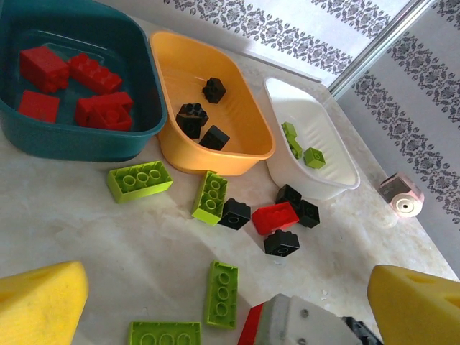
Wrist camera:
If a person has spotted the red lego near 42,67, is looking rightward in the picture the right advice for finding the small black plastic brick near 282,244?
yes
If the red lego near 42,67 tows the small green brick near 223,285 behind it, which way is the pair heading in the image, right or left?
left
